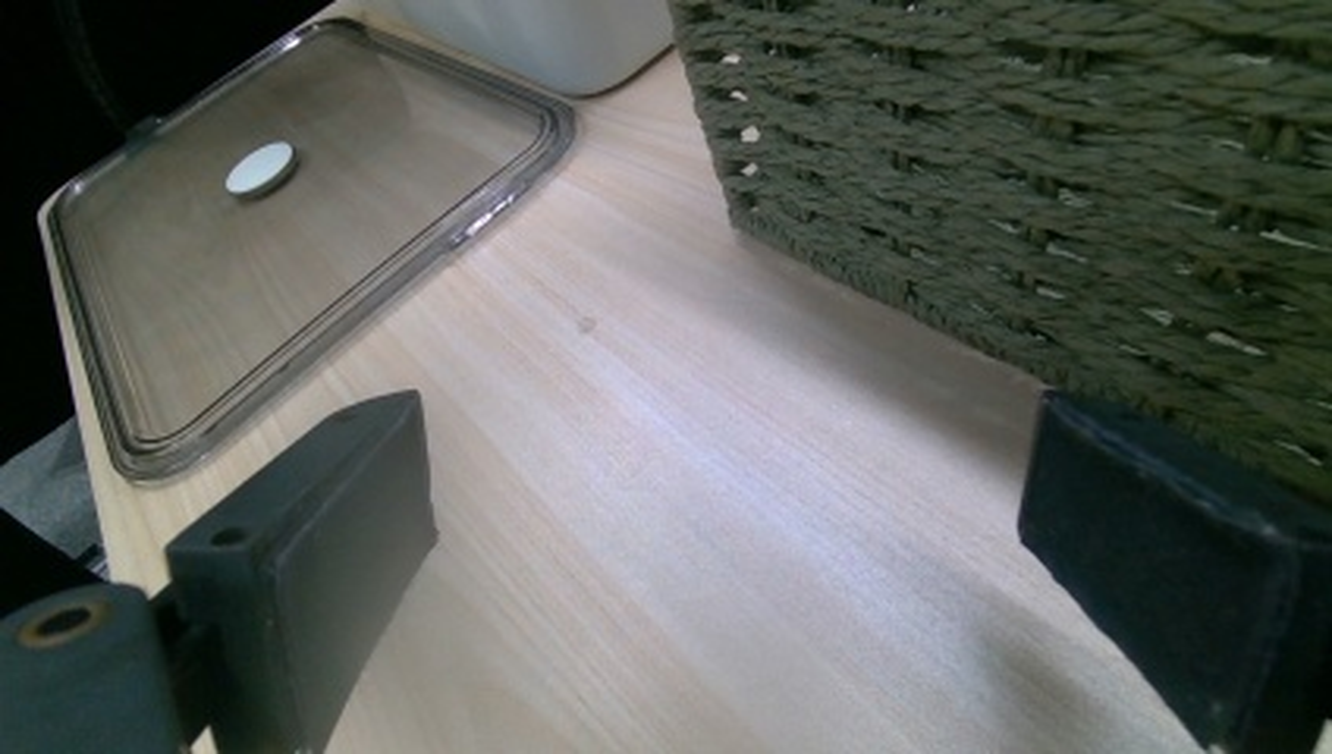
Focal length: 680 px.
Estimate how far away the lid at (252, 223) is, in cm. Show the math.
Physical size ≈ 20.3 cm
Endpoints: (87, 360), (451, 61)
Size in pixels = √((451 − 87)² + (360 − 61)²) = 471 px
Distance = focal length × physical size ÷ size in pixels = 680 × 20.3 ÷ 471 = 29.3 cm
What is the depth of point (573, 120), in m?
0.263
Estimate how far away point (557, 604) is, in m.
0.150
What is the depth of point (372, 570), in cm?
7.9
